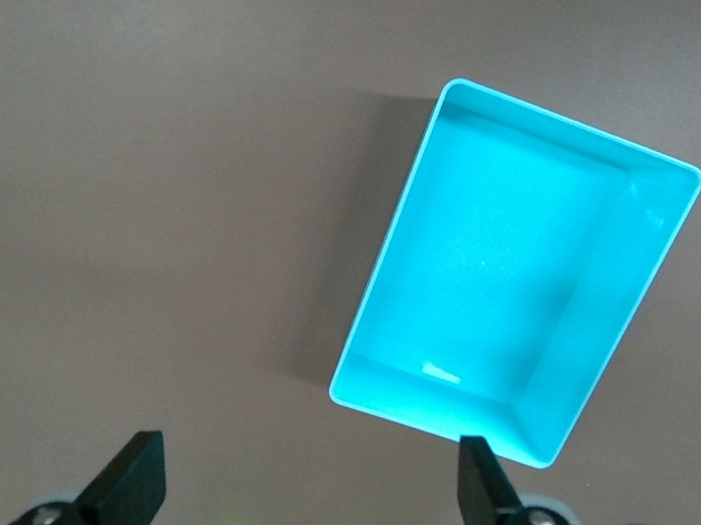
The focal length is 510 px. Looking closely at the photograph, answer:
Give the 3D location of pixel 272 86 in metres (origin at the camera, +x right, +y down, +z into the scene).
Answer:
(-0.080, -0.181, 0.515)

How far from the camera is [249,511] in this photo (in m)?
0.657

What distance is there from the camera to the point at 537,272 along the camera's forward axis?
0.557 meters

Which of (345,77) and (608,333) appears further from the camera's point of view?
(345,77)

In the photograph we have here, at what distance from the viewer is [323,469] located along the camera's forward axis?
2.087 ft

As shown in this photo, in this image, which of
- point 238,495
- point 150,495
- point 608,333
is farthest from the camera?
point 238,495

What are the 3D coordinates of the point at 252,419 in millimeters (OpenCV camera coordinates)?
(-121, 193, 619)

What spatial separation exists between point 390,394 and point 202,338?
231 mm

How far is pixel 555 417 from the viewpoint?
1.698 feet

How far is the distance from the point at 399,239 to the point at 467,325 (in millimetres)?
128

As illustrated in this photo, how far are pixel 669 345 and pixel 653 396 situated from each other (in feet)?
0.222

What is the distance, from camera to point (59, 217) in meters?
0.558

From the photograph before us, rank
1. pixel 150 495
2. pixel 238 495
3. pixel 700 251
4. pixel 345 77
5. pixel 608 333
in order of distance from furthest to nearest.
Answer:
pixel 238 495 → pixel 700 251 → pixel 345 77 → pixel 608 333 → pixel 150 495

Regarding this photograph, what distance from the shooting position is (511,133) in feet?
1.708

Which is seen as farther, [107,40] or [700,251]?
[700,251]

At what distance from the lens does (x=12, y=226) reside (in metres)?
0.562

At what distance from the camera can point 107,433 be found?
2.072 feet

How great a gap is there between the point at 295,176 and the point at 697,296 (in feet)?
1.534

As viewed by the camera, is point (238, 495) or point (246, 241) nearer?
point (246, 241)

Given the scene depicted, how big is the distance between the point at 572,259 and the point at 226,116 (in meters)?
0.403

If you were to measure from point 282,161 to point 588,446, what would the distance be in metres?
0.500

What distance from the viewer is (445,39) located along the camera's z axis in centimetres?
49.9

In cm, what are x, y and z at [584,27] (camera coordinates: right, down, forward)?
(23.0, -23.1, 49.2)
